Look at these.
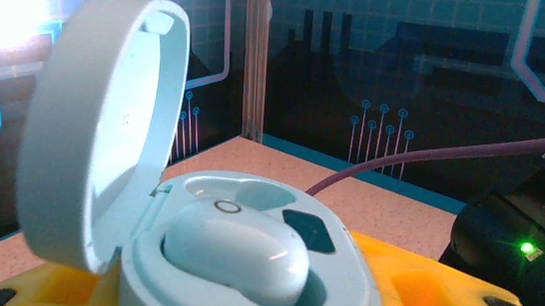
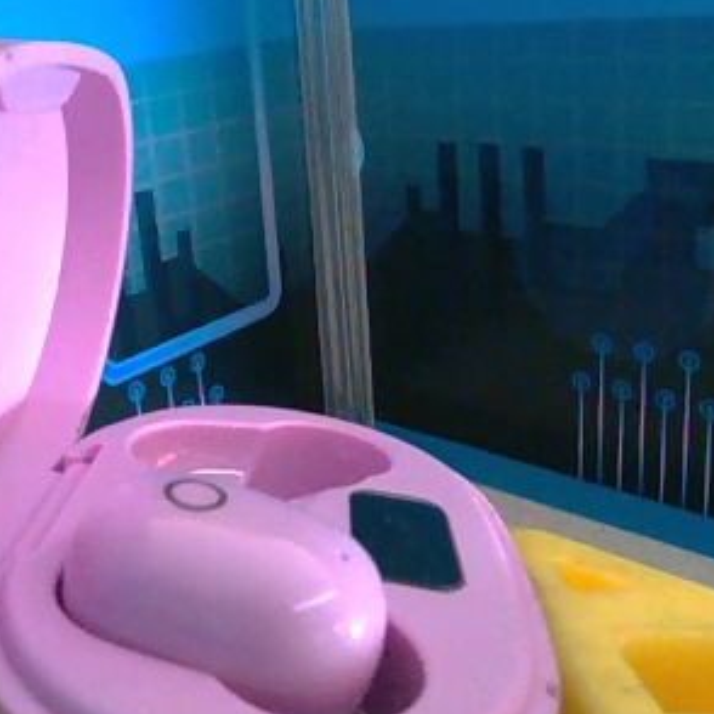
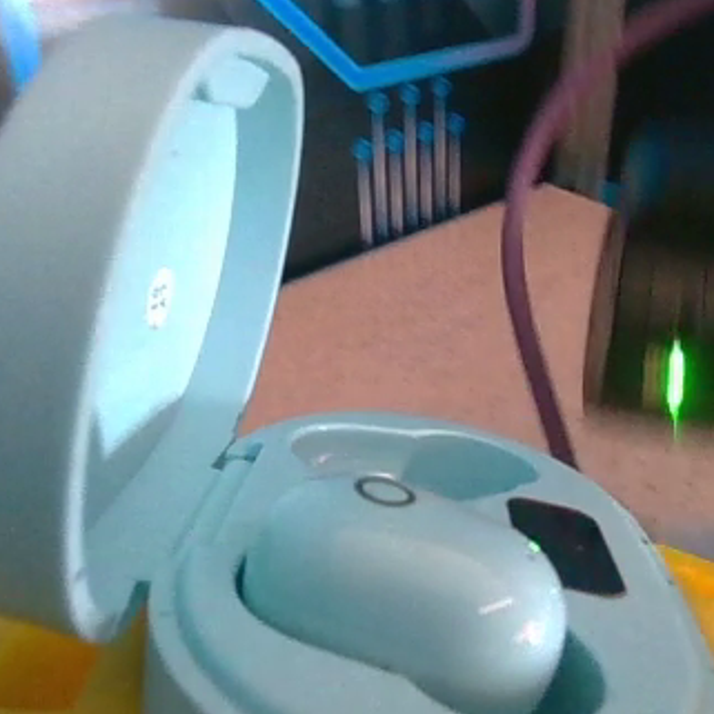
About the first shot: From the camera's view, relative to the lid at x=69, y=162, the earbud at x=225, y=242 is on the right.
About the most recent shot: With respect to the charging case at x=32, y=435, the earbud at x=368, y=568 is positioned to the right in the frame.
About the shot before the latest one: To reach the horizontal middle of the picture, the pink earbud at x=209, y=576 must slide right.
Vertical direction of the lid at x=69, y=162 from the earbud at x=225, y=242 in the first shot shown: up
